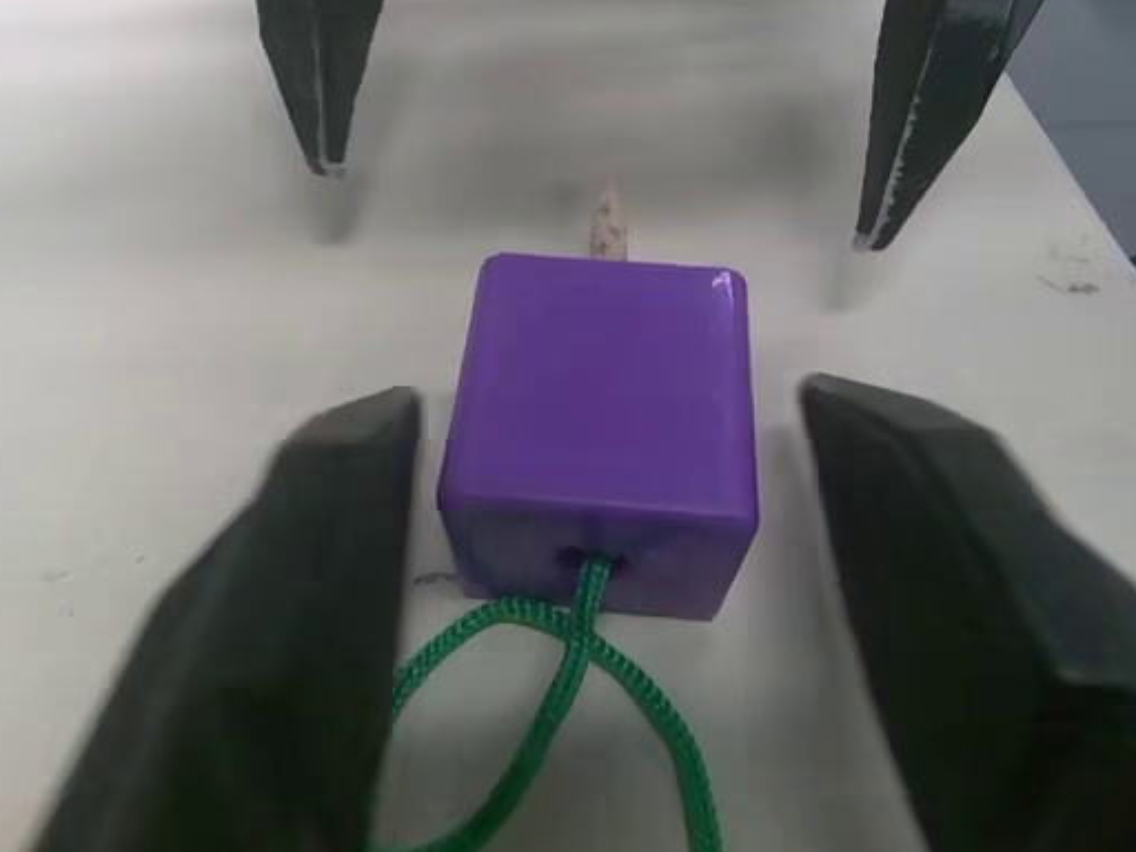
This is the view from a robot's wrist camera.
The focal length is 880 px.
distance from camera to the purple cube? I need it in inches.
3.3
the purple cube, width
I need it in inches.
1.1
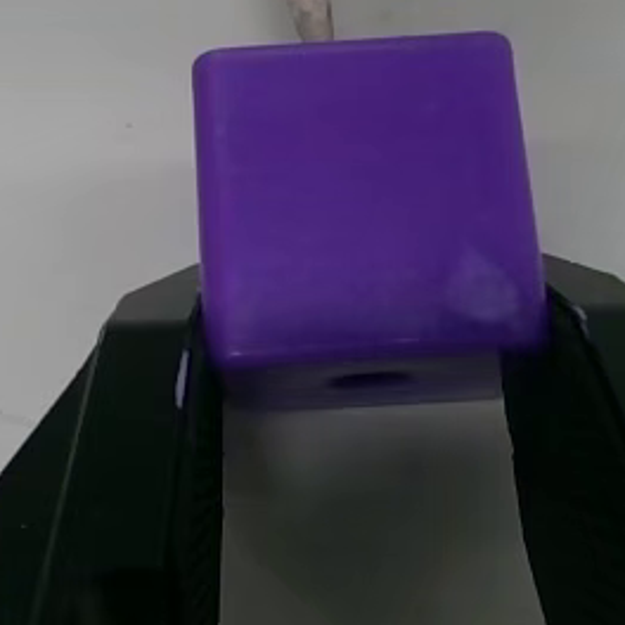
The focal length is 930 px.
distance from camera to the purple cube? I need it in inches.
3.1
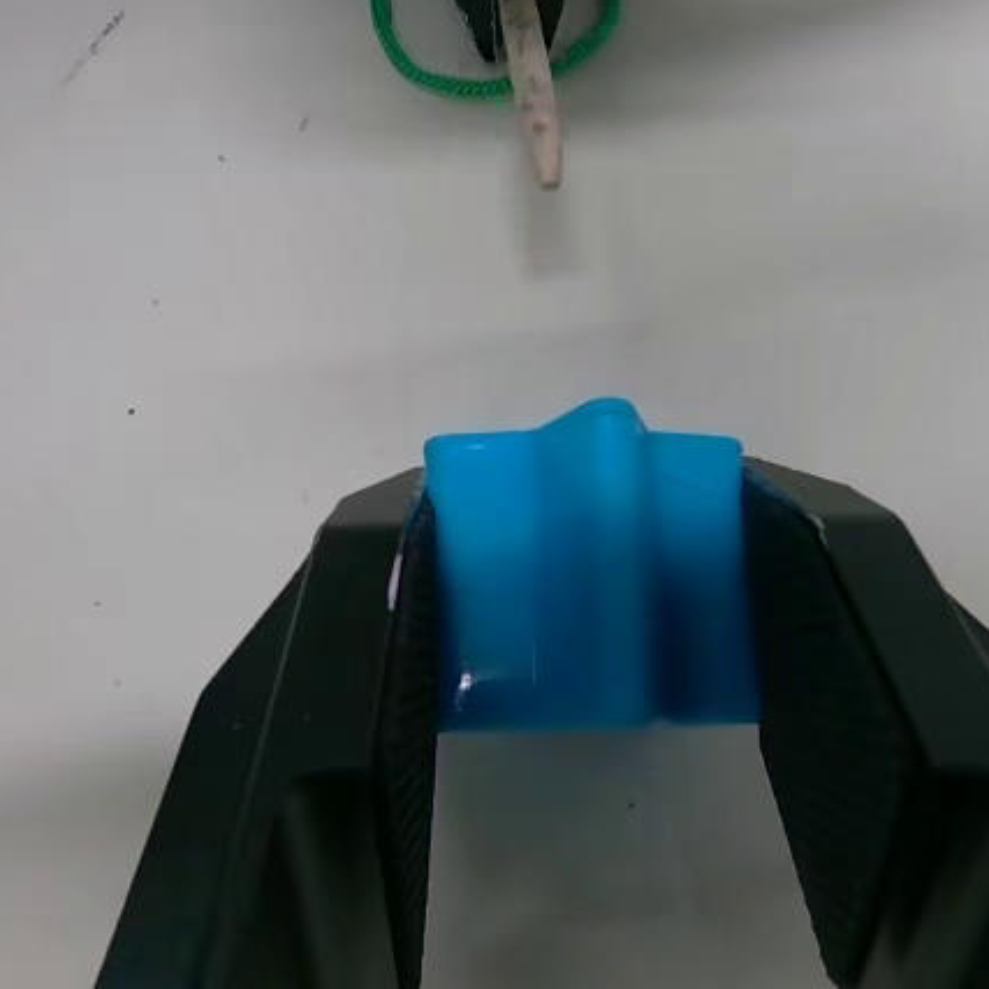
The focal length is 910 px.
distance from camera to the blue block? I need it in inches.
3.3
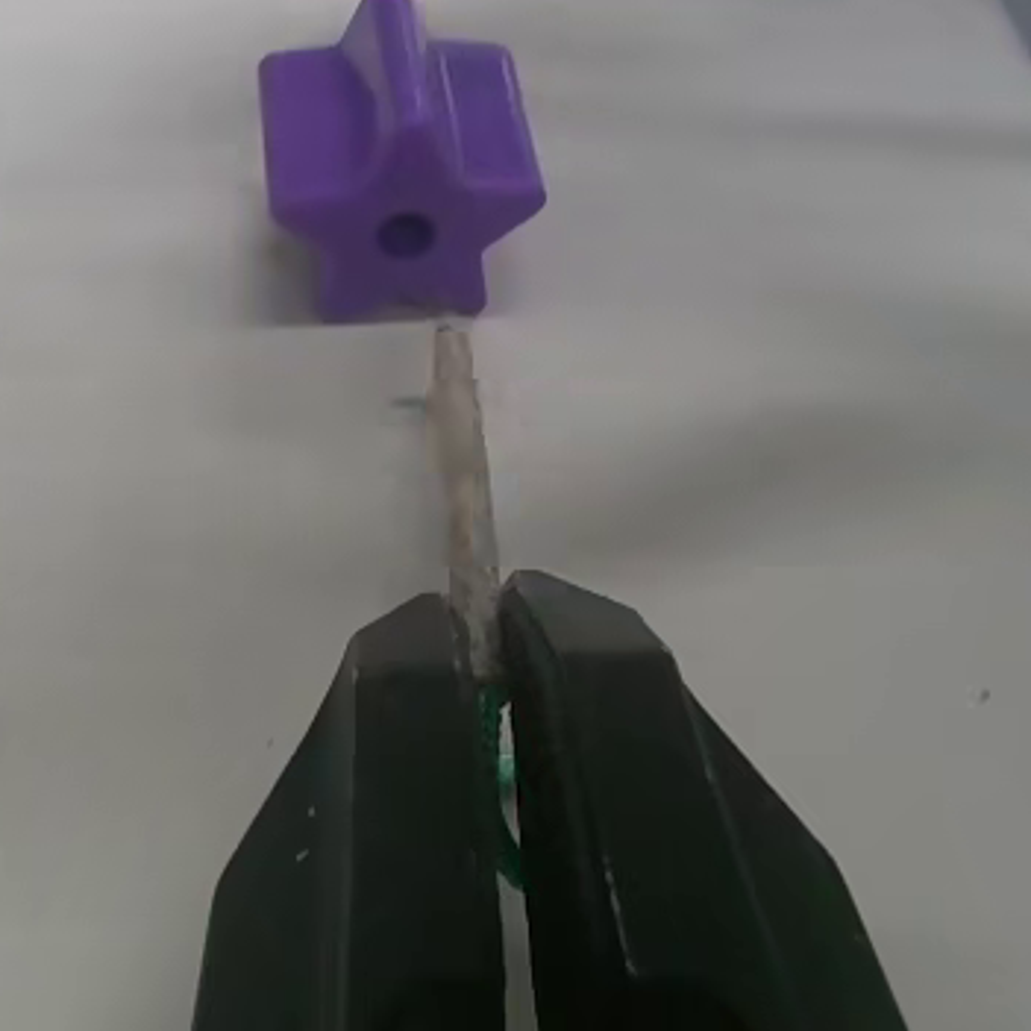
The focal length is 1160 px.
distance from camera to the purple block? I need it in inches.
5.2
